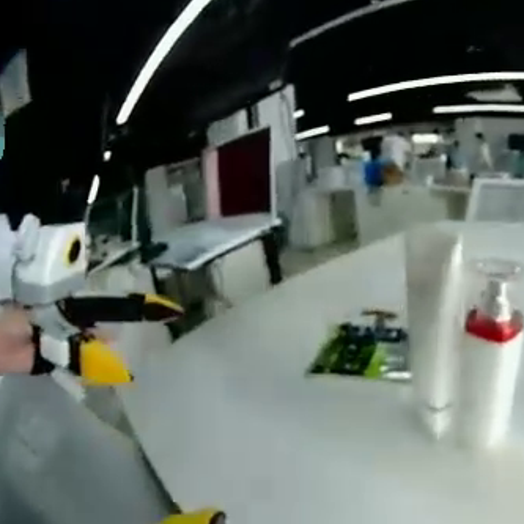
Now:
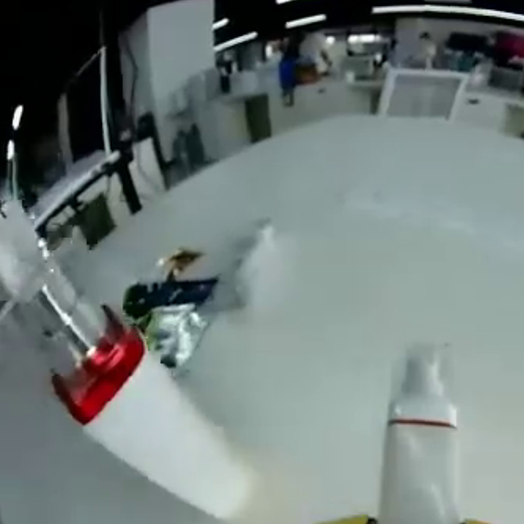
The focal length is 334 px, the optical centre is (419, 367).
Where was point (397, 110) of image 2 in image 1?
[483, 216]
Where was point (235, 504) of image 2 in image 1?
[492, 444]
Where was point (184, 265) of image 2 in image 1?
[383, 319]
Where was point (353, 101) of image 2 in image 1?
[433, 203]
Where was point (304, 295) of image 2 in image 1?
hidden
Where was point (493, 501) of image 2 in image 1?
out of view
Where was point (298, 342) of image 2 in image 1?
hidden
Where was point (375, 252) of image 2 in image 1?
out of view
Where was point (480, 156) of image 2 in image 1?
out of view
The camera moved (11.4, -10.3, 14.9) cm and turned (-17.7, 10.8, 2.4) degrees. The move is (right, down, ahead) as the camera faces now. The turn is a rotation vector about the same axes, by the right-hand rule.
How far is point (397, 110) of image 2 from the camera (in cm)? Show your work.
In image 1: (483, 216)
Lens distortion: too large to triangulate
Depth by eye ≈ 127.8 cm
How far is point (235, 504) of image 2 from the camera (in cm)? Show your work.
In image 1: (492, 444)
Lens distortion: too large to triangulate
Depth by eye ≈ 15.6 cm
